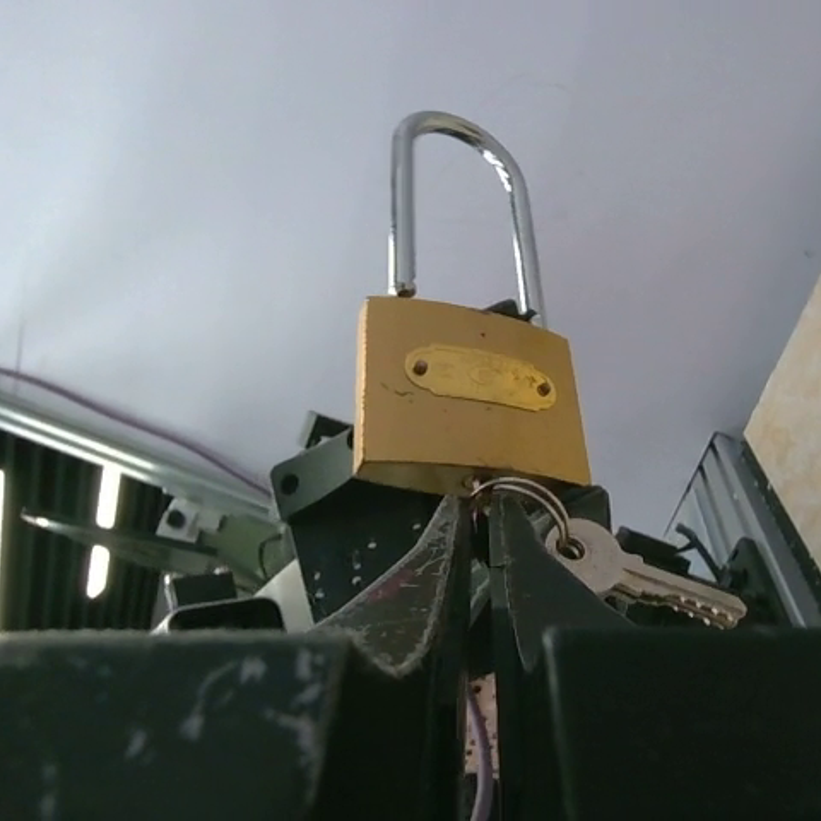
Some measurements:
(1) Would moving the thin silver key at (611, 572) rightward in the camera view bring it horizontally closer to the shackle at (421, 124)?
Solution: No
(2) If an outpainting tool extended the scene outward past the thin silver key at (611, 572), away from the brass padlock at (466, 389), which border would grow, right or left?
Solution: Right
